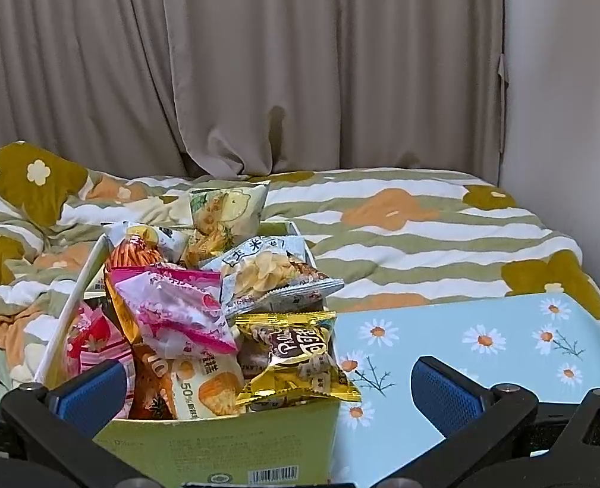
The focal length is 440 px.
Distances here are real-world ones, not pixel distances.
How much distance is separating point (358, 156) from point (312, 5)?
0.602m

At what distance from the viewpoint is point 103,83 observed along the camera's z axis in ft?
4.615

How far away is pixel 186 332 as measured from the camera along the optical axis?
0.314 meters

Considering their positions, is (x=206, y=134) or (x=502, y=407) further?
(x=206, y=134)

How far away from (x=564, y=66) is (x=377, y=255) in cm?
88.5

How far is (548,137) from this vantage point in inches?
50.75

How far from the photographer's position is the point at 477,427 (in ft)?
0.258

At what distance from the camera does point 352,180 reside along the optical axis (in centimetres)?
138.6

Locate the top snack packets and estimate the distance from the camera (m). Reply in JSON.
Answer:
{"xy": [183, 318], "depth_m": 0.315}

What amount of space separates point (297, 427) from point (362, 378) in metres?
0.185

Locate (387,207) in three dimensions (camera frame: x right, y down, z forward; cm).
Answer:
(25.3, -10.6, 125.8)

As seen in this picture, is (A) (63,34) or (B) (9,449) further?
(A) (63,34)

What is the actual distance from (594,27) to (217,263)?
1.260 metres

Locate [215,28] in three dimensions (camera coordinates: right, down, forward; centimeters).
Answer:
(-27.0, -71.8, 133.0)

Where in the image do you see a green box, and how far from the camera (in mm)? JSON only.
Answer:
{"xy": [219, 449], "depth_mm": 308}

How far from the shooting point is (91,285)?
432mm

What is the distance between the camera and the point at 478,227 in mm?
1166

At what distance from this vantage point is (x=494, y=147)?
1.599 metres

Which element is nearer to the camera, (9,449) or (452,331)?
(9,449)
